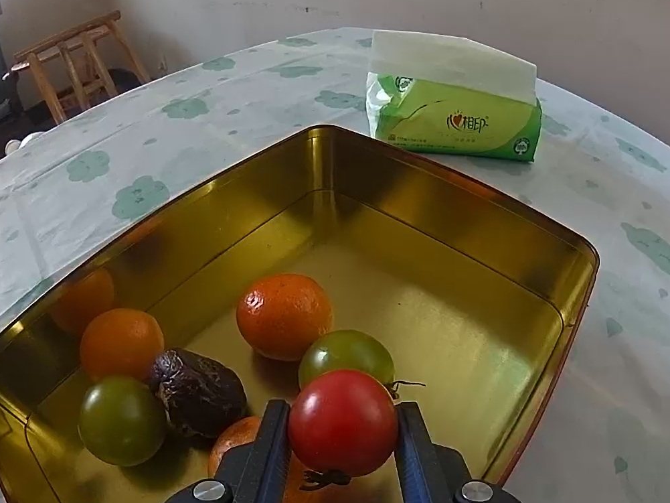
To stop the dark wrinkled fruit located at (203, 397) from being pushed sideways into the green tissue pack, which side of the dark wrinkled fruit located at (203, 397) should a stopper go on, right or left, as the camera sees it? right
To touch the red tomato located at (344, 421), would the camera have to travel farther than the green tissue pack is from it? no
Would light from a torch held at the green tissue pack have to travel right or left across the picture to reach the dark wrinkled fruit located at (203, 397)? left
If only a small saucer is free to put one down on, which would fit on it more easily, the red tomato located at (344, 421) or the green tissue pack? the red tomato
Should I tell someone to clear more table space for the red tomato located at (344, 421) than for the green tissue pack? no
